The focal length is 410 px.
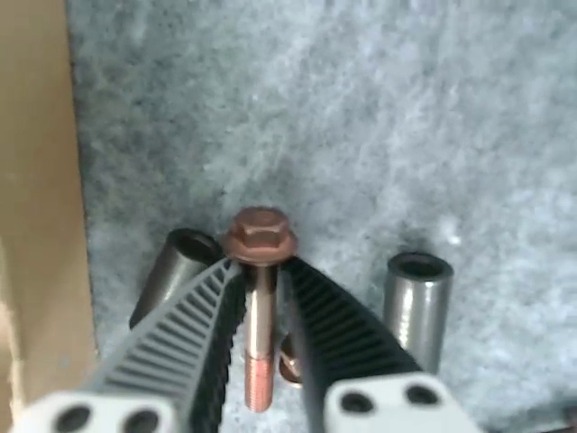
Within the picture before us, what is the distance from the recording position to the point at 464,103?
107mm

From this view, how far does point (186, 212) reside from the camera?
0.12m

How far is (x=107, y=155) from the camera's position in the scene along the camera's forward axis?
0.12 meters

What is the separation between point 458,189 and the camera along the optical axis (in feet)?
0.38

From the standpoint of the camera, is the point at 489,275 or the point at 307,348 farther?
the point at 489,275

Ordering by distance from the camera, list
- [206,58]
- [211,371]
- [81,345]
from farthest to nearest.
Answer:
[81,345], [206,58], [211,371]

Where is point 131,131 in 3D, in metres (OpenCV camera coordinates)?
(-0.045, -0.025, 0.116)

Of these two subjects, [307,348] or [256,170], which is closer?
[307,348]

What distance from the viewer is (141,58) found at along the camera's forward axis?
0.11 m

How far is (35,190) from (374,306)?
0.10 m

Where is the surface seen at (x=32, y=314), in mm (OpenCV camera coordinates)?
(-62, 23, 99)

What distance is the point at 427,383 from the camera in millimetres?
75

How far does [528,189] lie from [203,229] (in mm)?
94

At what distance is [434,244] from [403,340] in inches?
1.15

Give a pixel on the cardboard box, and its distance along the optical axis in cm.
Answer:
(36,226), 10.0 cm

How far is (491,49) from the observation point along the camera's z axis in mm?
102

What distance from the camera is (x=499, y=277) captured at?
0.406 ft
